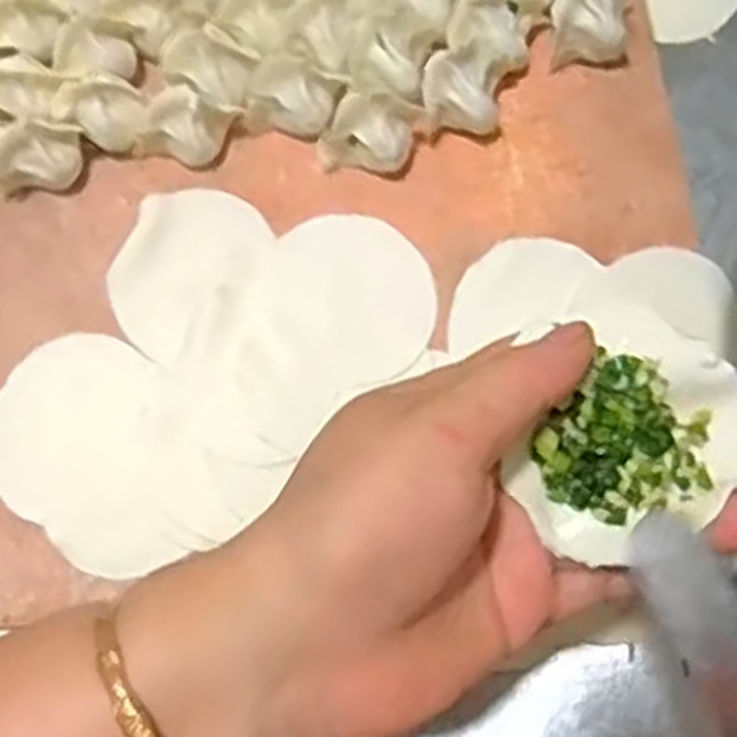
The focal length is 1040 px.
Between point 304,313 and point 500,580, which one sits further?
point 304,313

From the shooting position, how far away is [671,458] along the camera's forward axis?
29.1 centimetres

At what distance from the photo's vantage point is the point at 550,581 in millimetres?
297

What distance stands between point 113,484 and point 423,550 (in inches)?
8.04

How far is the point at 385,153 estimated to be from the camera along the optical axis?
44.3 cm

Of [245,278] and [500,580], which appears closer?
[500,580]

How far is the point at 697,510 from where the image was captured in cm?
28.5

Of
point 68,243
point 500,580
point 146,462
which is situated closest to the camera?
point 500,580

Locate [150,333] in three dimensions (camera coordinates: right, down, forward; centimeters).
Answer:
(-9.1, -1.4, 43.7)

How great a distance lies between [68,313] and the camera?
0.448m

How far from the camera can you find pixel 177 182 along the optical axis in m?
0.465

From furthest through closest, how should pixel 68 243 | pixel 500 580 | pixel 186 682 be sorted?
pixel 68 243, pixel 500 580, pixel 186 682

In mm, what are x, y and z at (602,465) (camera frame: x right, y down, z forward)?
(67, 28, 294)

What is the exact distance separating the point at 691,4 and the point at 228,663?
390 mm

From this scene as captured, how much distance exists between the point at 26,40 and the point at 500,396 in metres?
0.322

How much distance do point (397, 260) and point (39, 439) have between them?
0.165 metres

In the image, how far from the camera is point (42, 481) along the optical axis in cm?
42.5

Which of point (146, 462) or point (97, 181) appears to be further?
point (97, 181)

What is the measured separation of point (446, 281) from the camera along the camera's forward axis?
44.1 centimetres

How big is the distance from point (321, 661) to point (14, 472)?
222mm

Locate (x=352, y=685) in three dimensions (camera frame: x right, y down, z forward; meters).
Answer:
(-0.004, 0.079, 0.257)

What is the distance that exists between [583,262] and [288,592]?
245 millimetres

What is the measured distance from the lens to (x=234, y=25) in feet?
1.519
